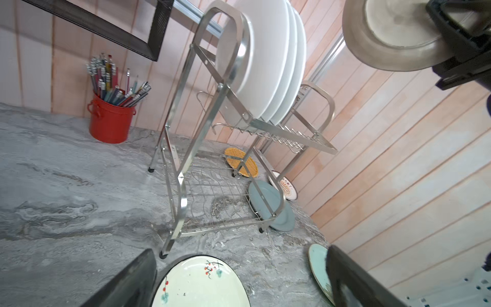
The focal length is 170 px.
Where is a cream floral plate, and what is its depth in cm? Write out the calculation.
Position in the image: (202, 282)
Edges: (161, 281), (240, 281)
Size in the image = 240 − 161 = 79 px
Real size ≈ 16.9 cm
Distance from the camera = focal length × real size ÷ size in the image = 170 × 16.9 ÷ 79 = 36.4 cm
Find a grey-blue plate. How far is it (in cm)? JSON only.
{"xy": [283, 224], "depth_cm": 65.1}
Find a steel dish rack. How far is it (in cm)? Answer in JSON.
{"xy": [207, 187], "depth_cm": 57.3}
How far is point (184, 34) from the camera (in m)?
0.524
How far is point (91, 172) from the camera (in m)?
0.399
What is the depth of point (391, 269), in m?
0.657
